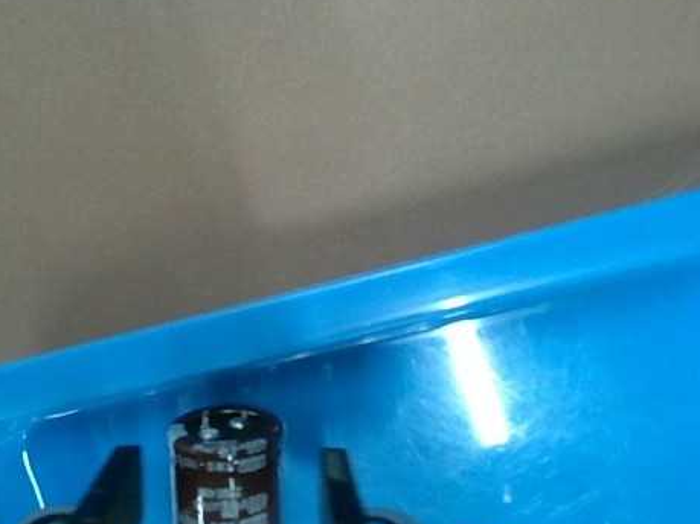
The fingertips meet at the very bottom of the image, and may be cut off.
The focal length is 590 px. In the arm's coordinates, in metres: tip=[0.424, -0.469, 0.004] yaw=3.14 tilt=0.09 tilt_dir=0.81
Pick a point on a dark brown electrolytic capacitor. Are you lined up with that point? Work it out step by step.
Dark brown electrolytic capacitor: pixel (224, 511)
Where the gripper would land: (228, 500)
Gap right in the picture ≈ 0.003 m
Gap up in the picture ≈ 0.012 m
Picture right, in the arm's axes = (cos(yaw), sin(yaw)) = (cos(3.14), sin(3.14)) = (-1.000, 0.002)
Picture up, in the arm's axes = (-sin(yaw), cos(yaw)) = (-0.002, -1.000)
Move = gap right · picture right + gap up · picture up = 0.003 · (-1.000, 0.002) + 0.012 · (-0.002, -1.000) = (-0.003, -0.012) m
New position = tip + move = (0.424, -0.469) + (-0.003, -0.012) = (0.421, -0.481) m
Length of the move = √((-0.003)² + (-0.012)²) = 0.012 m
Lined up (within 0.02 m)? 0.012 < 0.02, so yes
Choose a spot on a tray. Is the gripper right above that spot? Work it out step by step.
Tray: pixel (566, 408)
Where the gripper would land: (228, 500)
Gap right in the picture ≈ 0.091 m
Gap up in the picture ≈ 0.026 m
Picture right, in the arm's axes = (cos(yaw), sin(yaw)) = (cos(3.14), sin(3.14)) = (-1.000, 0.002)
Picture up, in the arm's axes = (-sin(yaw), cos(yaw)) = (-0.002, -1.000)
Move = gap right · picture right + gap up · picture up = 0.091 · (-1.000, 0.002) + 0.026 · (-0.002, -1.000) = (-0.091, -0.026) m
New position = tip + move = (0.424, -0.469) + (-0.091, -0.026) = (0.333, -0.495) m
Length of the move = √((-0.091)² + (-0.026)²) = 0.095 m
Lined up (within 0.02 m)? 0.095 ≥ 0.02, so no
